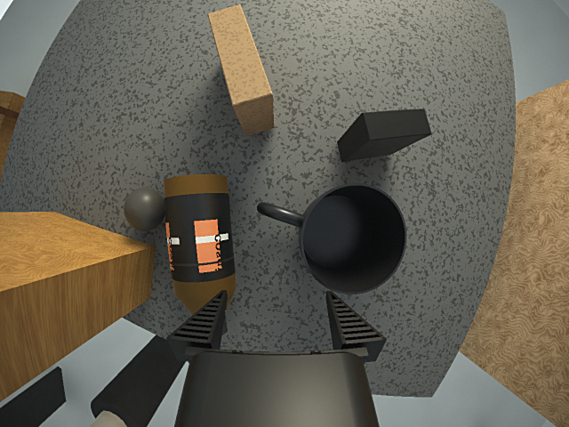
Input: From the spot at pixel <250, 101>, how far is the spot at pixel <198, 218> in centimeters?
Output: 10
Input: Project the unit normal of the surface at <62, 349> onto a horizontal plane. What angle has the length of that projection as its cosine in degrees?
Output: 0
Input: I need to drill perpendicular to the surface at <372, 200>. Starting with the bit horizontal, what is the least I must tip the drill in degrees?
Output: 3
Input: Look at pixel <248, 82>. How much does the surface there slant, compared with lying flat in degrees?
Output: 0
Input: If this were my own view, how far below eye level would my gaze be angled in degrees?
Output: 89
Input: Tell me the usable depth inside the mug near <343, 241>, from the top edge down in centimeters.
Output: 6
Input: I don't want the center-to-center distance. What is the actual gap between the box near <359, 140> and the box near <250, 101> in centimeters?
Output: 6
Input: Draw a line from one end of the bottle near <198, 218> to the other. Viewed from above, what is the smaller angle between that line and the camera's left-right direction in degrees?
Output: 86
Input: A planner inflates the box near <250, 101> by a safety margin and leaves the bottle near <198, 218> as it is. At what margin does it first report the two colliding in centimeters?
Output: 5
